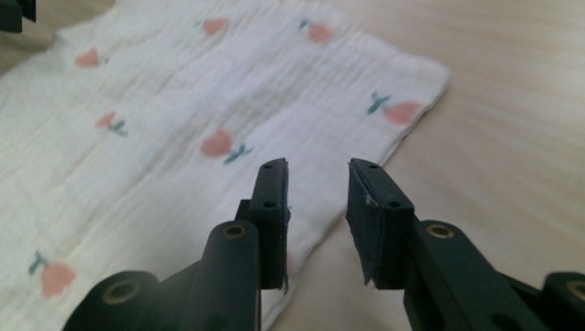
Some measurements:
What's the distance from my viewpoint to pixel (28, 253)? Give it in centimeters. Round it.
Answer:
15 cm
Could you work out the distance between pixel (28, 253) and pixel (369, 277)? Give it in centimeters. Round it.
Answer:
17 cm
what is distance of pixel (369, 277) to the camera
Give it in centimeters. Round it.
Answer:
8 cm
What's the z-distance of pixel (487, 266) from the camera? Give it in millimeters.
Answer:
57 mm
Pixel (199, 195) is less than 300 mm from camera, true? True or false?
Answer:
true
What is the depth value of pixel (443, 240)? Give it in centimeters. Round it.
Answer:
6 cm
